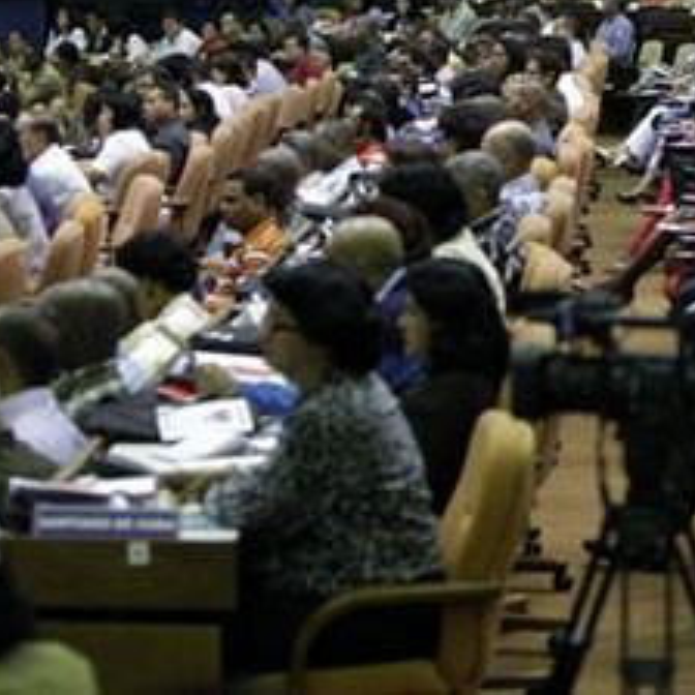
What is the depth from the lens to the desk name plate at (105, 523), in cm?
466.6
